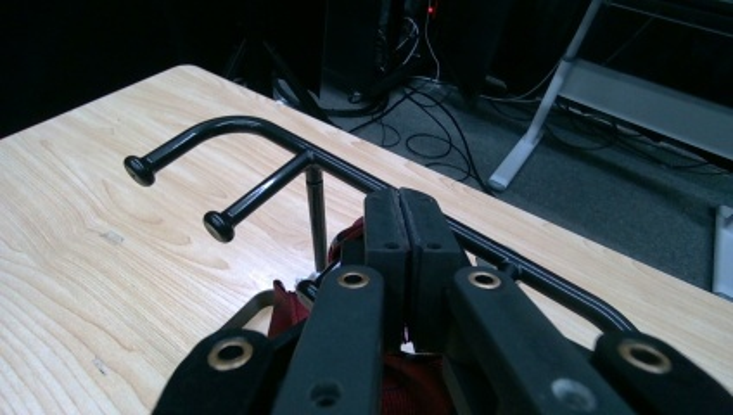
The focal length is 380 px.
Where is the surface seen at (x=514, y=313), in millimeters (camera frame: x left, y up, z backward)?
(-25, -18, -62)

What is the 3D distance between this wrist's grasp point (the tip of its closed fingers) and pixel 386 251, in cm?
3.1

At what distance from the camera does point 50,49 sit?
2.997 ft

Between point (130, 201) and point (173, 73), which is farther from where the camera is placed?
point (173, 73)

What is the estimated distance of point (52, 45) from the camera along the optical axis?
0.91 metres

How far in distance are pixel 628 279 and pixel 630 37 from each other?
4.707 feet

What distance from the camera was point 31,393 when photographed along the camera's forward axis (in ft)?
0.84

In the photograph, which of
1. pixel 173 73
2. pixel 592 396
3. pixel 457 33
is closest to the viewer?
pixel 592 396

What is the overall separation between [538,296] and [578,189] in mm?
1276

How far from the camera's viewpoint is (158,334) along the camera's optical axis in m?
0.29

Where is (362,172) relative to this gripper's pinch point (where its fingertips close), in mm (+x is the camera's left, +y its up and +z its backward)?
(10, 21, -38)

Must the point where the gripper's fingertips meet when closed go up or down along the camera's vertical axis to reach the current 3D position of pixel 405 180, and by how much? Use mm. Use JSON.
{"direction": "up", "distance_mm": 37}

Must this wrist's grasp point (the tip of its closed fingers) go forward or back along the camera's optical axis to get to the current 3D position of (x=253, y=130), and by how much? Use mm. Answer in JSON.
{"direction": "forward", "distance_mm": 55}

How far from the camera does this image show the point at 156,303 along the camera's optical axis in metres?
0.31

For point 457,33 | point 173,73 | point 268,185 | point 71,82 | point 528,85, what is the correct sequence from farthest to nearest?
point 528,85 → point 457,33 → point 71,82 → point 173,73 → point 268,185

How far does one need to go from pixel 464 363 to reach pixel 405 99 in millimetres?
1824

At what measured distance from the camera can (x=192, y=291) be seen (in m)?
0.32

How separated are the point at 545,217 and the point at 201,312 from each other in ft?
4.13

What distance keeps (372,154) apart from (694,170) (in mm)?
1750

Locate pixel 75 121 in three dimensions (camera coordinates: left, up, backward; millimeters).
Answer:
(367, 108, -470)

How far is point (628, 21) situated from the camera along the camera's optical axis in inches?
52.94

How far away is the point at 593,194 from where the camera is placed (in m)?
1.41

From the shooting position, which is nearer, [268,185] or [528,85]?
[268,185]

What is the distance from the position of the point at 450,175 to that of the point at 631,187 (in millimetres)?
715

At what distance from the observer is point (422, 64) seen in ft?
6.07

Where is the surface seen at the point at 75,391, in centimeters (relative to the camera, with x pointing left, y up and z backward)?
(20.2, -12.8, -25.9)

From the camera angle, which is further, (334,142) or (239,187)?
(334,142)
